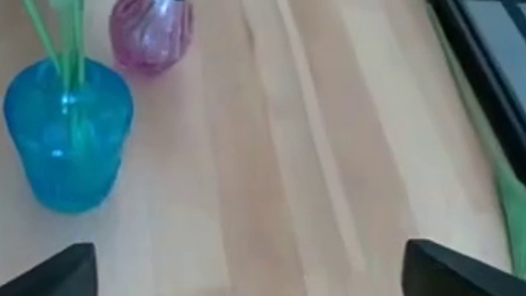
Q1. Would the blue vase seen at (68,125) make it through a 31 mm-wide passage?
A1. no

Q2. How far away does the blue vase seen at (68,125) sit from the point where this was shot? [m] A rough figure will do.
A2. Its depth is about 0.29 m.

